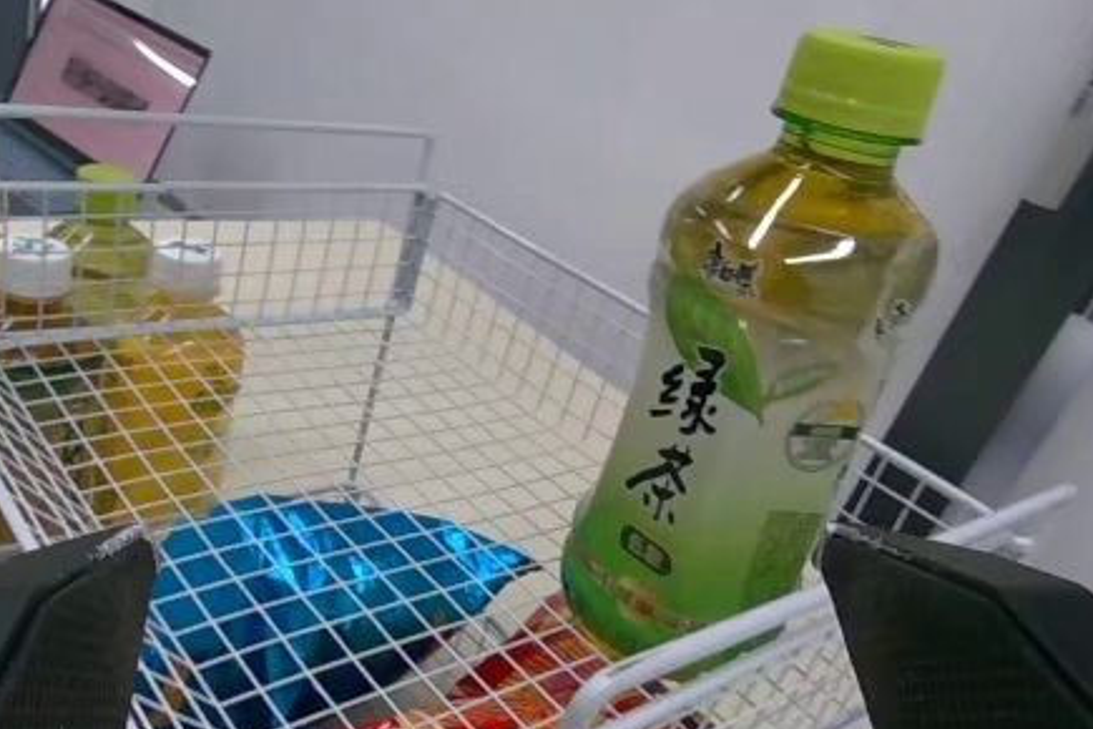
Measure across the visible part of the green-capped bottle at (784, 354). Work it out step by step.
Real size ≈ 5.4 cm
Edge pixels: (652, 314), (880, 383)
Size in pixels = √((880 − 652)² + (383 − 314)²) = 238 px
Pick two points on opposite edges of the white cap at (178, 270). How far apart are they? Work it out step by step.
Real size ≈ 2.8 cm
Edge pixels: (149, 270), (219, 270)
Size in pixels = 219 − 149 = 70 px
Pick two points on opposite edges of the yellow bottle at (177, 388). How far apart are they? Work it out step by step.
Real size ≈ 5.6 cm
Edge pixels: (107, 375), (236, 399)
Size in pixels = √((236 − 107)² + (399 − 375)²) = 131 px
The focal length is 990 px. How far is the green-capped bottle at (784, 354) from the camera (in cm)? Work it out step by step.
Depth = focal length × real size / size in pixels = 990 × 5.4 / 238 = 22.5 cm
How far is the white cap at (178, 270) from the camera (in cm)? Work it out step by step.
Depth = focal length × real size / size in pixels = 990 × 2.8 / 70 = 39.6 cm
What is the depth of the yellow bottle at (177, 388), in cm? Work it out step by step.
Depth = focal length × real size / size in pixels = 990 × 5.6 / 131 = 42.3 cm
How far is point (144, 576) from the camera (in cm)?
9.8
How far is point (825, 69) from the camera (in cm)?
19.8
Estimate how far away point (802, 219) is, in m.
0.206
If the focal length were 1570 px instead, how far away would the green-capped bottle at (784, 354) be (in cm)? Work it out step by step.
Depth = focal length × real size / size in pixels = 1570 × 5.4 / 238 = 35.6 cm
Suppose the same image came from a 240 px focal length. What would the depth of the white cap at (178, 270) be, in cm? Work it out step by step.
Depth = focal length × real size / size in pixels = 240 × 2.8 / 70 = 9.6 cm
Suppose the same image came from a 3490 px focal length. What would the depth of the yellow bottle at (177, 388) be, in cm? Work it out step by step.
Depth = focal length × real size / size in pixels = 3490 × 5.6 / 131 = 149.2 cm
